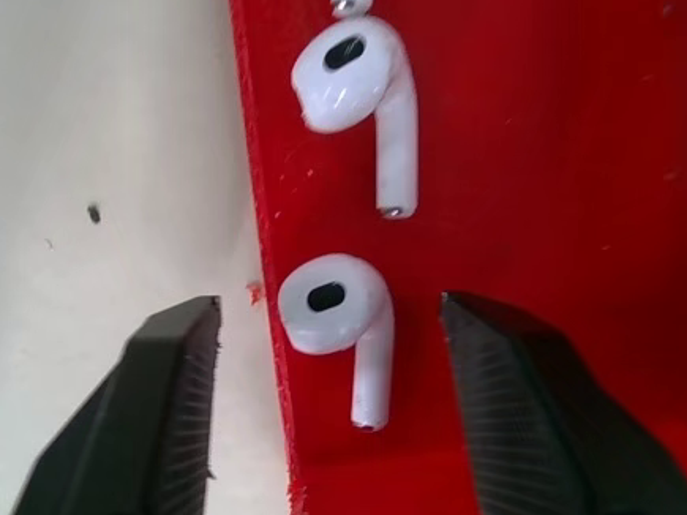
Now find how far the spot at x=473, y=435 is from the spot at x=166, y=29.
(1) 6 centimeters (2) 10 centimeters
2
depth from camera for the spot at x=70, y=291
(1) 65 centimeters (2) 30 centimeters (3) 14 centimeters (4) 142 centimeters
3
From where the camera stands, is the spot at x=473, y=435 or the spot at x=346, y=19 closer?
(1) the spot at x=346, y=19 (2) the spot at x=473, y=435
2
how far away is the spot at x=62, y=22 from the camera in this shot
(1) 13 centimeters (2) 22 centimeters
1
